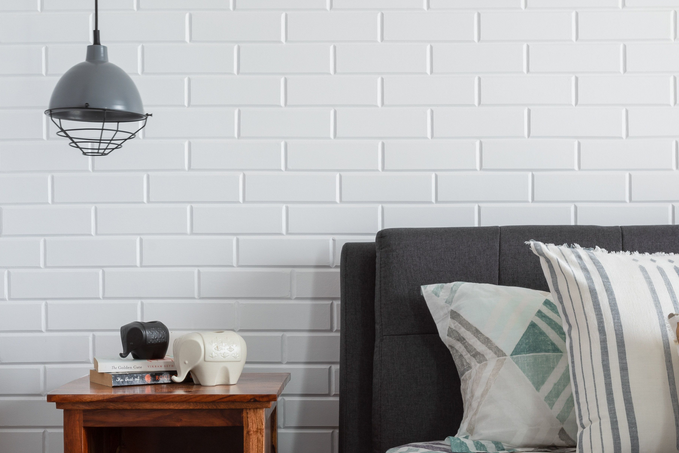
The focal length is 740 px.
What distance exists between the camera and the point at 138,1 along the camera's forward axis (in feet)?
6.53

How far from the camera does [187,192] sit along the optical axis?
6.53 feet

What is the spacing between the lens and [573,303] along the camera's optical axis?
1.40m

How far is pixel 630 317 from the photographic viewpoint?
1.35 m

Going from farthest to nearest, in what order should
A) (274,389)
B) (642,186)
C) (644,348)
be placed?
(642,186)
(274,389)
(644,348)

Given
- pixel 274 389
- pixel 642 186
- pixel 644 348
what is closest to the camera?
pixel 644 348

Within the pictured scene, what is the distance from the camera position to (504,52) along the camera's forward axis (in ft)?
6.29

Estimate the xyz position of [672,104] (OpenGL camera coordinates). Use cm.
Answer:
(89, 33, -189)

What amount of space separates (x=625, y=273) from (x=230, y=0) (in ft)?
4.05

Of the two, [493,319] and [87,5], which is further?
[87,5]

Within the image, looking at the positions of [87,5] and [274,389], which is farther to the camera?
[87,5]

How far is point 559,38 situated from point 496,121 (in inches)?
11.0

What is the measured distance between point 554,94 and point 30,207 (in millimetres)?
1422

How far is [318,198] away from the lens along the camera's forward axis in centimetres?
196

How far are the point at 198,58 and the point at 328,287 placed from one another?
2.29 ft

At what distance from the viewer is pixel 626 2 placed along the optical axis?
1.89 m

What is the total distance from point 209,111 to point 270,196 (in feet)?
0.91

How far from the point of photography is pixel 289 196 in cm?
197

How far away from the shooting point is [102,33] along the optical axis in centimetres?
199

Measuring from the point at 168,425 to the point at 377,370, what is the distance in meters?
0.47

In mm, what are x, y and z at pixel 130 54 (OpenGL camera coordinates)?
(-552, 456, -1993)

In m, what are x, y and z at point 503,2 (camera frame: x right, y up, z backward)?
(0.44, 0.59, -1.91)
